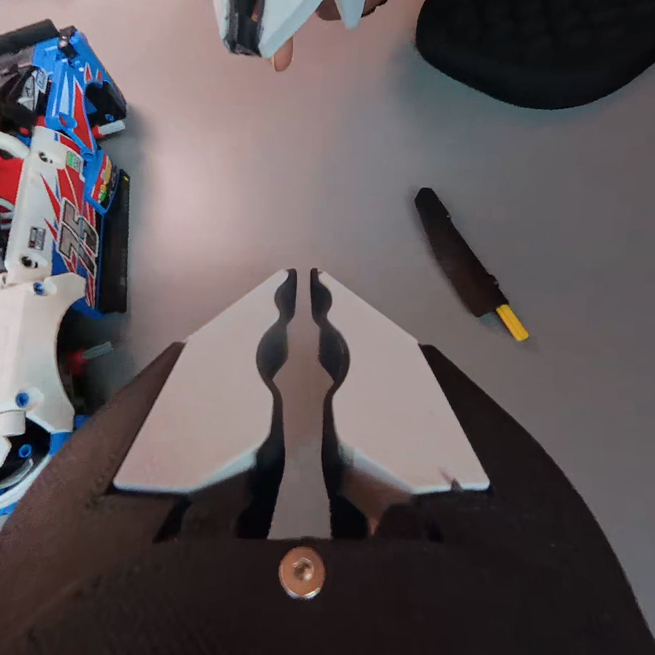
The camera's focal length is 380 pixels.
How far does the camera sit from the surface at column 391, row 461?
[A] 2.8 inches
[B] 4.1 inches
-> A
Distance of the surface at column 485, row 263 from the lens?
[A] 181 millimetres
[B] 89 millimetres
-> A
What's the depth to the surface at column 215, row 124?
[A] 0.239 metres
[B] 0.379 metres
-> A
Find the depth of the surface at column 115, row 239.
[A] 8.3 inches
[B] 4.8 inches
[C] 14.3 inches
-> A
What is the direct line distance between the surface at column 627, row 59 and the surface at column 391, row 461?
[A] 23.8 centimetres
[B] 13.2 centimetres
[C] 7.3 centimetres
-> A
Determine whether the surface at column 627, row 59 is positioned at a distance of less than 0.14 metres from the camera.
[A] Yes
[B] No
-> B
